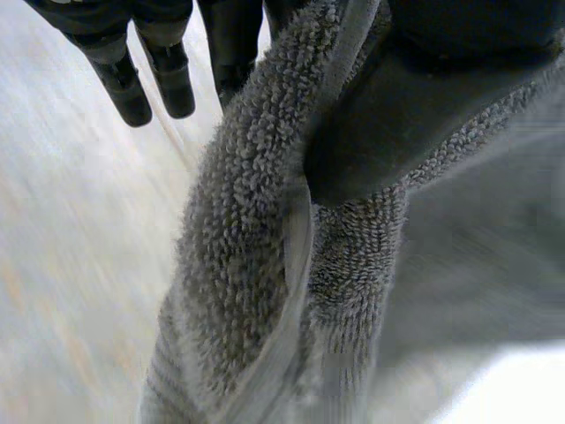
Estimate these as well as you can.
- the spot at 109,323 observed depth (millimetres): 559
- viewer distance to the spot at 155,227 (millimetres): 608
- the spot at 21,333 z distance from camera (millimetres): 523
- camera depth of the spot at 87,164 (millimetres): 597
